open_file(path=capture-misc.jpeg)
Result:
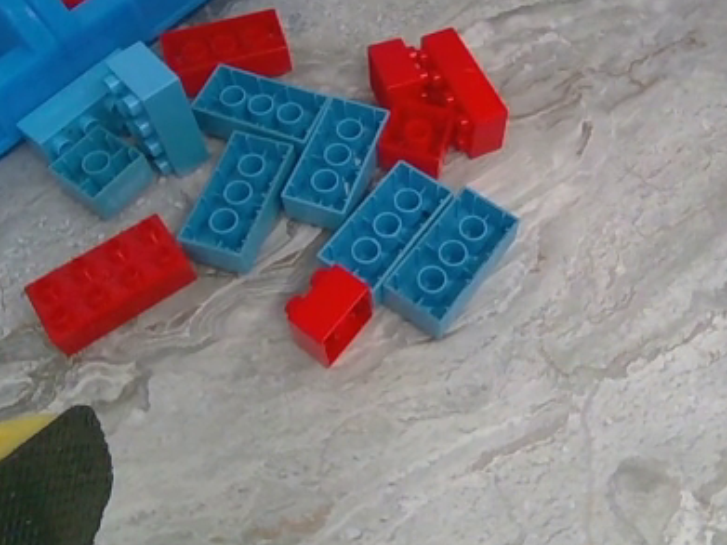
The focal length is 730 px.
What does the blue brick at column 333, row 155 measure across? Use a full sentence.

Side to side, the width of the blue brick at column 333, row 155 is about 0.037 m.

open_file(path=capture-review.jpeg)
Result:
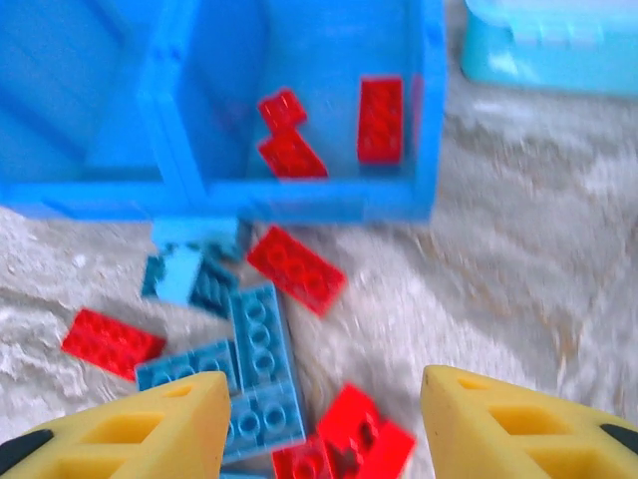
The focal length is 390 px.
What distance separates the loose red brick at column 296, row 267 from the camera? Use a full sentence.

Seen from the camera, the loose red brick at column 296, row 267 lies at a depth of 0.260 m.

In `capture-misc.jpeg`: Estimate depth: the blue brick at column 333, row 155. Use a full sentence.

In camera coordinates, the blue brick at column 333, row 155 has a depth of 0.362 m.

